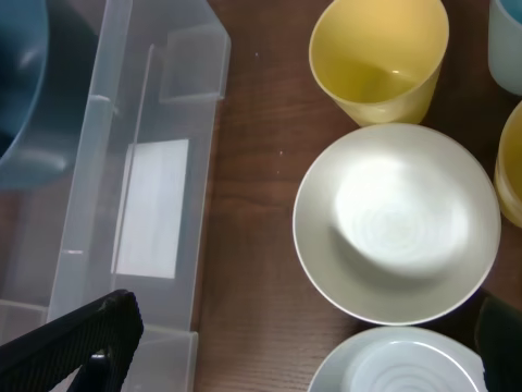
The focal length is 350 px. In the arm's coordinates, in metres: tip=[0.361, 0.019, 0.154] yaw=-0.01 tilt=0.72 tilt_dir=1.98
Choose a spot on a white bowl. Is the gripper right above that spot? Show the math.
White bowl: pixel (397, 216)
Where the gripper would land: (380, 294)
Error right in the picture ≈ 0.012 m
Error up in the picture ≈ 0.053 m
Picture right, in the arm's axes = (cos(yaw), sin(yaw)) = (cos(-0.01), sin(-0.01)) = (1.000, -0.010)
Picture up, in the arm's axes = (-sin(yaw), cos(yaw)) = (0.010, 1.000)
Move = error right × picture right + error up × picture up = 0.012 × (1.000, -0.010) + 0.053 × (0.010, 1.000) = (0.013, 0.053) m
Goal = tip + move = (0.361, 0.019) + (0.013, 0.053) = (0.374, 0.072) m
Distance to move = √(0.013² + 0.053²) = 0.055 m
Lined up (within 0.02 m)? 0.055 ≥ 0.02, so no
